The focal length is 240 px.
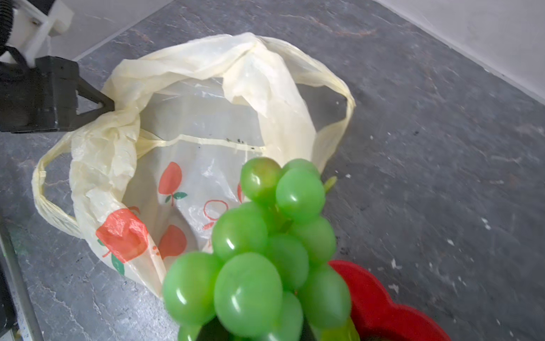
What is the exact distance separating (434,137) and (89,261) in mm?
504

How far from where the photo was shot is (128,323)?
28.4cm

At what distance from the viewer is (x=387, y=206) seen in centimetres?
32.6

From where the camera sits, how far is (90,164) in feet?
0.94

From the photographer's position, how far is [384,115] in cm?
37.1

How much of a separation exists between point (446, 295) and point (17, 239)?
21.93 inches

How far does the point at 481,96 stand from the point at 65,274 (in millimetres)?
640

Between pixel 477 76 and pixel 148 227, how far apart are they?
54.4 centimetres

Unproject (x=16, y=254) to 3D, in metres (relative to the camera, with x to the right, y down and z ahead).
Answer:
(-0.349, 0.107, 0.309)

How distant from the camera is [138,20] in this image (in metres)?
0.46

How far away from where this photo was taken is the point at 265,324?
0.214ft

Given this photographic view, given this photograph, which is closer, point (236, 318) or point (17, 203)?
point (236, 318)

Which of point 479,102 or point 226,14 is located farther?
point 226,14

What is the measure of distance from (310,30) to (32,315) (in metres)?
0.57

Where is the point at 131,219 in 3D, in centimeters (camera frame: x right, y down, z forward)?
(-15.8, 5.0, 26.0)

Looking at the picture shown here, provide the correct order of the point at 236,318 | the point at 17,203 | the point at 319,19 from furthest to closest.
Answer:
1. the point at 319,19
2. the point at 17,203
3. the point at 236,318

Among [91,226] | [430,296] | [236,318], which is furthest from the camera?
[430,296]

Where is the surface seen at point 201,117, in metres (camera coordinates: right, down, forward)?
(-0.116, -0.082, 0.374)

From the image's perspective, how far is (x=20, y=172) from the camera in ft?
1.14

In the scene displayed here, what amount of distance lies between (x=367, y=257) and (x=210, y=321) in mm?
278

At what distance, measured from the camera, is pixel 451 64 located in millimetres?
399

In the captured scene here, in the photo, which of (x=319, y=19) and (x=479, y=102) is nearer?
(x=479, y=102)

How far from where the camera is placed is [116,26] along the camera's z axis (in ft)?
1.63
